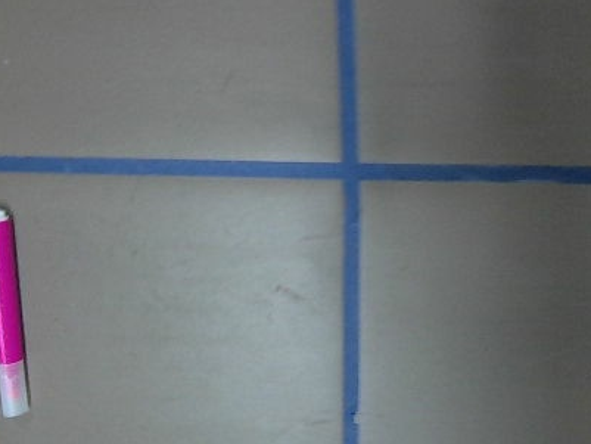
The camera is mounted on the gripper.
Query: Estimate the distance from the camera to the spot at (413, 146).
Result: Around 362 mm
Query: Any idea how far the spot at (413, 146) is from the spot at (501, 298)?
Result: Around 97 mm
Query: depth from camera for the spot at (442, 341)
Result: Around 378 mm
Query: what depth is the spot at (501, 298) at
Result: Around 372 mm
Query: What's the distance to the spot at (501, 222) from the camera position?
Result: Around 365 mm
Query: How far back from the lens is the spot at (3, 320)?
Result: Around 400 mm
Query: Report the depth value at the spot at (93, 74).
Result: Around 374 mm
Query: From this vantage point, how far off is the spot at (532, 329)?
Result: Around 373 mm
